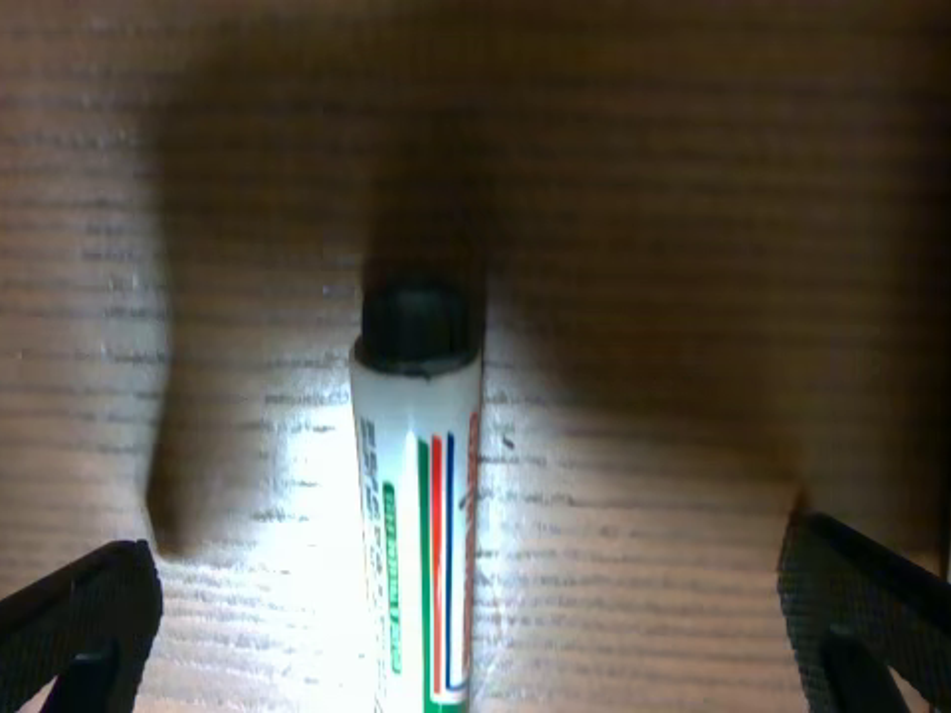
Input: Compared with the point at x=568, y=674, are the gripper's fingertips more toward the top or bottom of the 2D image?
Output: Top
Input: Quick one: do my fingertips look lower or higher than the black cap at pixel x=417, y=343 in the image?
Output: Lower
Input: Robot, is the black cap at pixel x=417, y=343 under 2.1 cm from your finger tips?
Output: No
